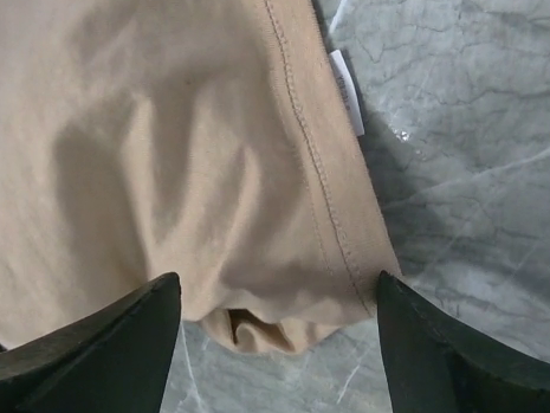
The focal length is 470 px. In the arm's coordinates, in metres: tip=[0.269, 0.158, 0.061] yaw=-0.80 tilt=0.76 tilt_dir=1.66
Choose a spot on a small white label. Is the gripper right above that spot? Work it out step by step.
Small white label: pixel (343, 75)
Where the gripper would land: (308, 262)
Error right in the picture ≈ -0.007 m (measured parallel to the ground, though from here the point appears right of the landing spot)
Error up in the picture ≈ 0.059 m
Picture right, in the arm's axes = (cos(yaw), sin(yaw)) = (cos(-0.80), sin(-0.80)) = (0.697, -0.717)
Picture up, in the arm's axes = (-sin(yaw), cos(yaw)) = (0.717, 0.697)
Move = error right × picture right + error up × picture up = -0.007 × (0.697, -0.717) + 0.059 × (0.717, 0.697) = (0.037, 0.046) m
Goal = tip + move = (0.269, 0.158) + (0.037, 0.046) = (0.306, 0.204) m
Length of the move = √(0.037² + 0.046²) = 0.059 m
Lined up (within 0.02 m)? 0.059 ≥ 0.02, so no
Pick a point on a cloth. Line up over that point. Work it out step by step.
Cloth: pixel (140, 115)
Where the gripper would land: (308, 262)
Error right in the picture ≈ -0.057 m
Error up in the picture ≈ 0.047 m
Picture right, in the arm's axes = (cos(yaw), sin(yaw)) = (cos(-0.80), sin(-0.80)) = (0.697, -0.717)
Picture up, in the arm's axes = (-sin(yaw), cos(yaw)) = (0.717, 0.697)
Move = error right × picture right + error up × picture up = -0.057 × (0.697, -0.717) + 0.047 × (0.717, 0.697) = (-0.006, 0.074) m
Goal = tip + move = (0.269, 0.158) + (-0.006, 0.074) = (0.263, 0.232) m
Length of the move = √((-0.006)² + 0.074²) = 0.074 m
Lined up before the move (within 0.02 m)? 0.074 ≥ 0.02, so no
